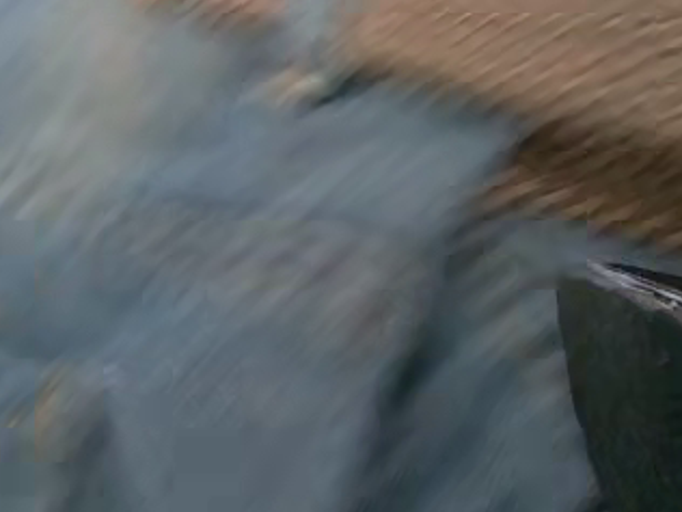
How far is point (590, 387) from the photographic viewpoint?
9.9 centimetres

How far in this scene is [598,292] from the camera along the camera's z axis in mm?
95

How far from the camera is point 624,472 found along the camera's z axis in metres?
0.092

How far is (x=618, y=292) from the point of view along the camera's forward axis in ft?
0.301

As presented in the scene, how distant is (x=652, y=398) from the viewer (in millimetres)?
83

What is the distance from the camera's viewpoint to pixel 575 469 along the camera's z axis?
0.102 meters
